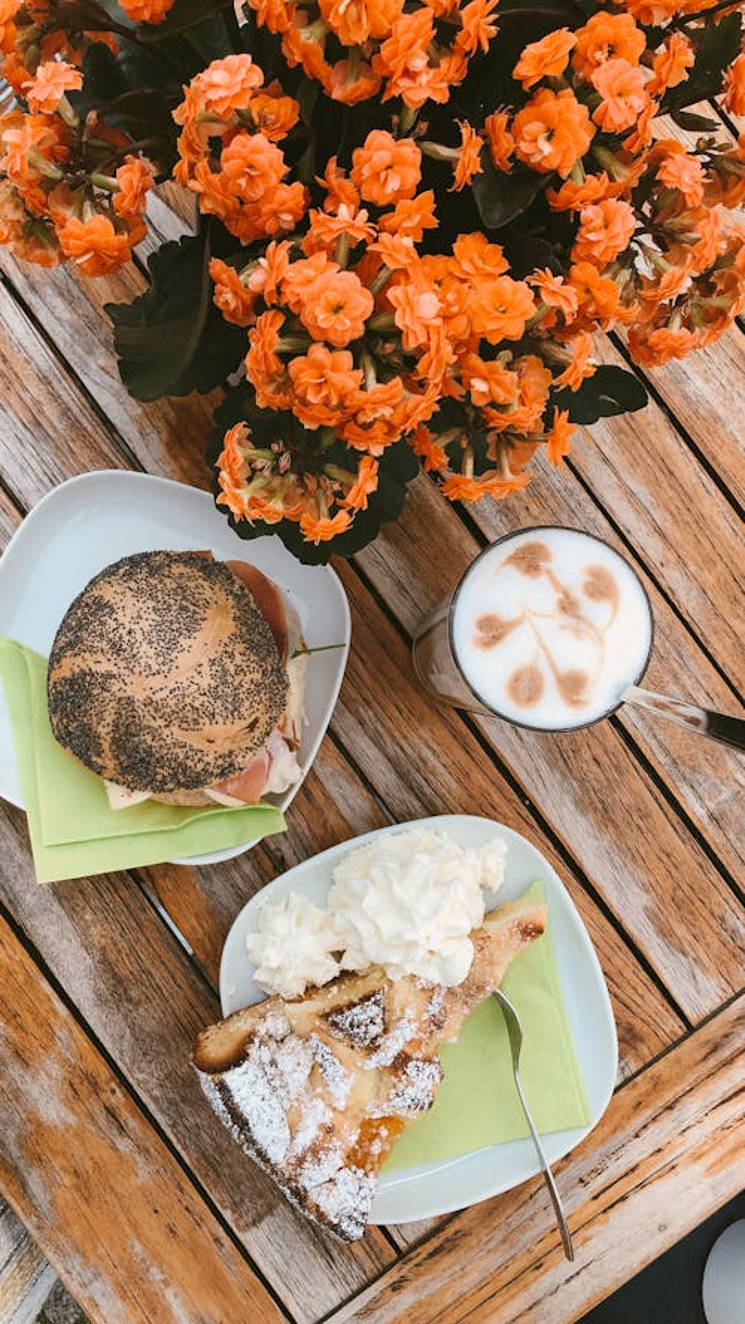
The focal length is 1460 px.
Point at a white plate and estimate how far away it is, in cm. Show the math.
Position in the image: (578, 998)
Opposite edges: (373, 834), (537, 1171)
Span in the image = √((537 − 373)² + (1171 − 834)²) = 375 px
True span ≈ 17.9 cm
Depth = focal length × true span / span in the image = 1460 × 17.9 / 375 = 69.7 cm
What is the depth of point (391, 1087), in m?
0.67
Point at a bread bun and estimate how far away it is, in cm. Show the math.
Position in the image: (164, 673)
Opposite edges: (161, 793), (170, 551)
Span in the image = √((170 − 161)² + (793 − 551)²) = 242 px
True span ≈ 10.5 cm
Depth = focal length × true span / span in the image = 1460 × 10.5 / 242 = 63.3 cm
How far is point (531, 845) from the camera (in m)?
0.69
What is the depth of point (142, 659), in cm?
62.7
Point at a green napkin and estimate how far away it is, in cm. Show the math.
Position in the image: (490, 1068)
Opposite edges: (413, 1166), (541, 883)
Span in the image = √((541 − 413)² + (1166 − 883)²) = 311 px
True span ≈ 14.9 cm
Depth = focal length × true span / span in the image = 1460 × 14.9 / 311 = 69.9 cm
